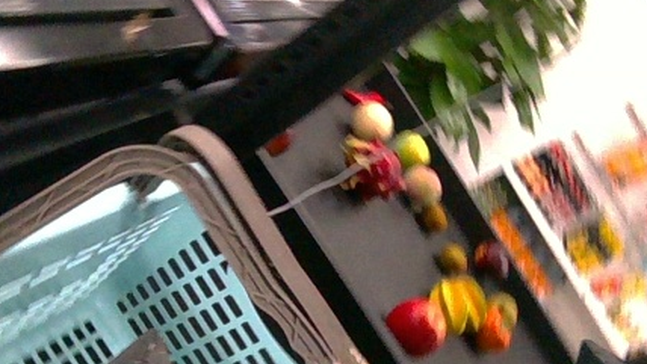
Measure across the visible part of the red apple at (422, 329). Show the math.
Real size ≈ 9.3 cm
Endpoints: (404, 302), (436, 350)
Size in the image = sqrt((436 - 404)^2 + (350 - 302)^2) = 58 px
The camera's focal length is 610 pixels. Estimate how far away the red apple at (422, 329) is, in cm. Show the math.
Distance = focal length * real size / size in the image = 610 * 9.3 / 58 = 97.8 cm
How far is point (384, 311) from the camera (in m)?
1.02
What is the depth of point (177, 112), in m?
0.71
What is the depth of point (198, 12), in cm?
69.9
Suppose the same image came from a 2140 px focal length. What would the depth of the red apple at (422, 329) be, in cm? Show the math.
Distance = focal length * real size / size in the image = 2140 * 9.3 / 58 = 343.1 cm
